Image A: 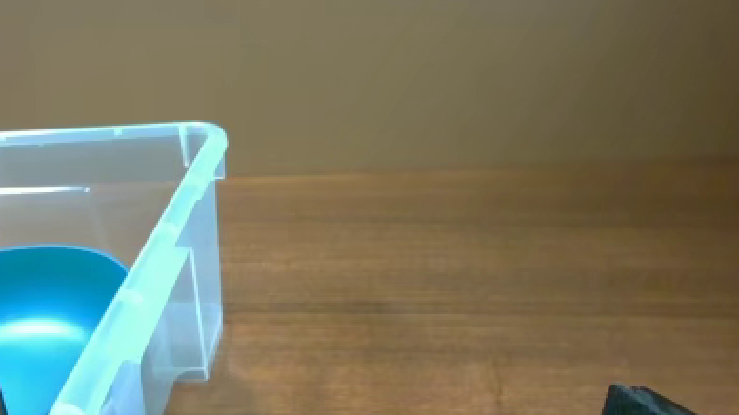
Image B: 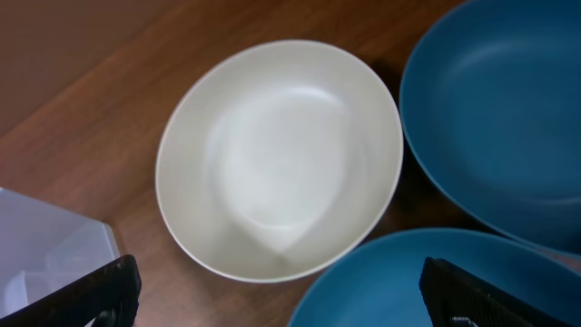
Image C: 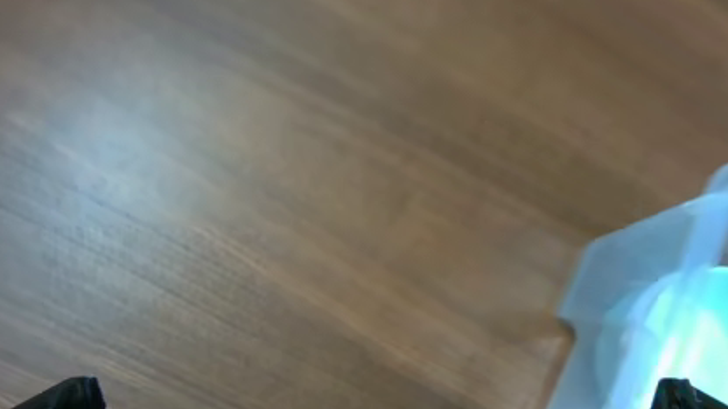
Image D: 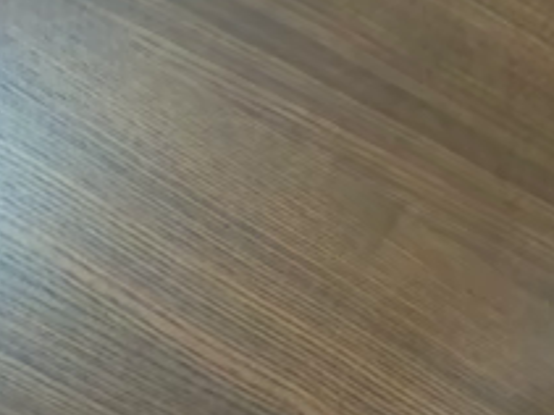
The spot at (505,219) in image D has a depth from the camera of 35.9 cm.
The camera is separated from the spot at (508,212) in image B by 20.7 cm.
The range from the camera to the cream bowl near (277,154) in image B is 28.0 cm.
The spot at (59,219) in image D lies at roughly 33.4 cm from the camera.
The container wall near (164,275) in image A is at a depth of 24.6 cm.
